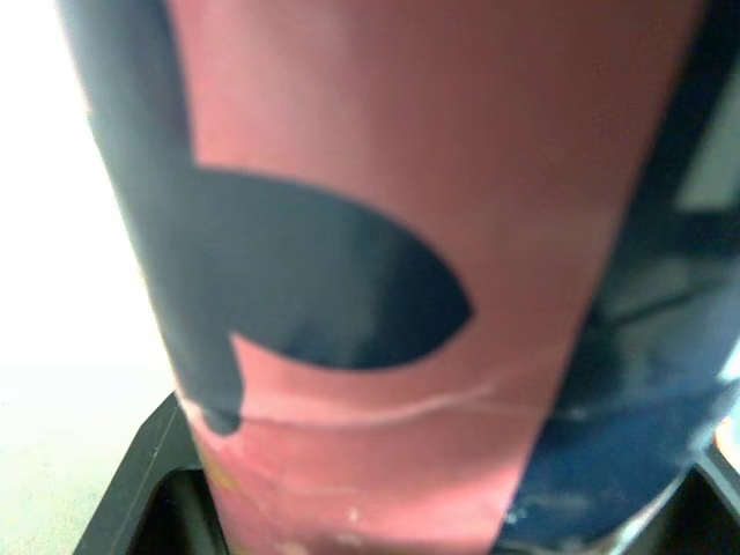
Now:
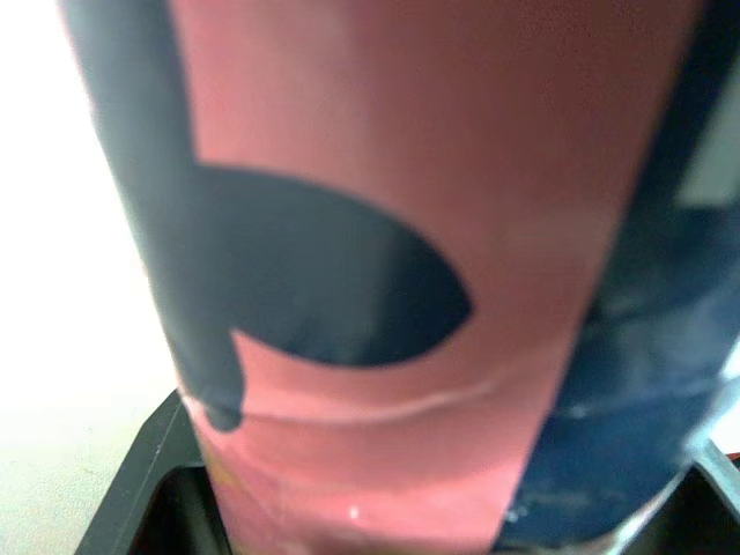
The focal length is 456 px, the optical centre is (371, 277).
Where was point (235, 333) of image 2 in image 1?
moved
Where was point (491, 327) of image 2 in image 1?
moved
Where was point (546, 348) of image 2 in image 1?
moved
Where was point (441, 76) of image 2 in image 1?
moved
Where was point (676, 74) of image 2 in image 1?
on the gripper
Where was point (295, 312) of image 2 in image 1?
moved
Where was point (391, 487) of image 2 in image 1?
moved
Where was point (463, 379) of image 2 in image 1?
moved
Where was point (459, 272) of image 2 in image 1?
moved
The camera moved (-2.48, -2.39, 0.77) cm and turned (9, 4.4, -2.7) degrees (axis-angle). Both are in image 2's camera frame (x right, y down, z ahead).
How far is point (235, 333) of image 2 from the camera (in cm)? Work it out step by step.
Match in image 1: it moved, so can't triangulate
Estimated depth ≈ 5.2 cm
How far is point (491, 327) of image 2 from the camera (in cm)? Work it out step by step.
Match in image 1: it moved, so can't triangulate
Estimated depth ≈ 4.7 cm
